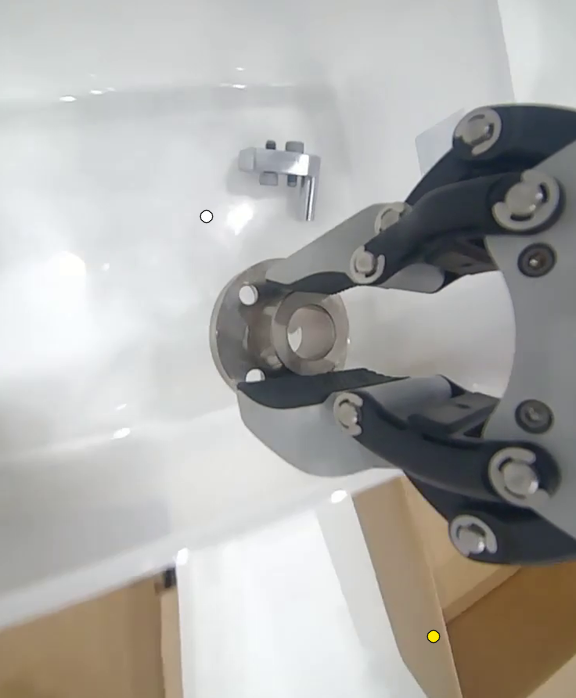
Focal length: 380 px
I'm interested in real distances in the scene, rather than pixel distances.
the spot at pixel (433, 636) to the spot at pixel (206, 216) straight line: 10.5 inches.
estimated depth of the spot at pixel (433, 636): 8.1 inches.
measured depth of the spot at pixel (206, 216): 7.8 inches.
